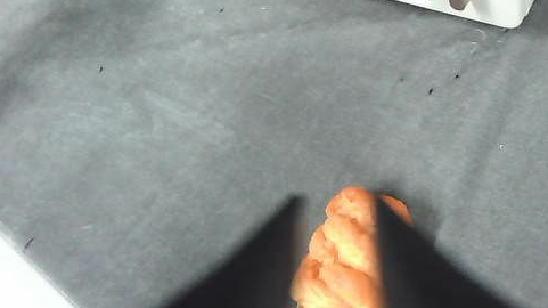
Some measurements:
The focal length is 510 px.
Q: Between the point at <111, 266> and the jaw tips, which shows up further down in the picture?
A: The point at <111, 266>.
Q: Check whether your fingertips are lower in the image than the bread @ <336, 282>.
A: No.
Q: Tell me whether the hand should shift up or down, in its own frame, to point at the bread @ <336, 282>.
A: Down.
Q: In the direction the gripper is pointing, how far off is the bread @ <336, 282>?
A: Roughly 12.3 cm.
